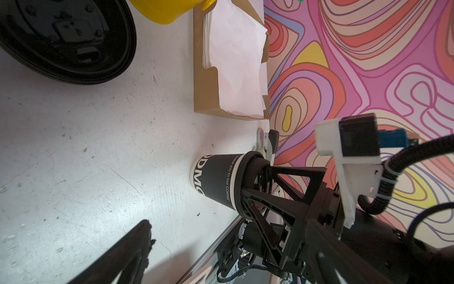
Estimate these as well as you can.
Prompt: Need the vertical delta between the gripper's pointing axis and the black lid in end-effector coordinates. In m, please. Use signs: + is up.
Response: 0.098

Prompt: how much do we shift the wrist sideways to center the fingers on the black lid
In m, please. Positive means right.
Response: -0.130

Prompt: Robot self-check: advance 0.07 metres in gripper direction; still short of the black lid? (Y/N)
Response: Y.

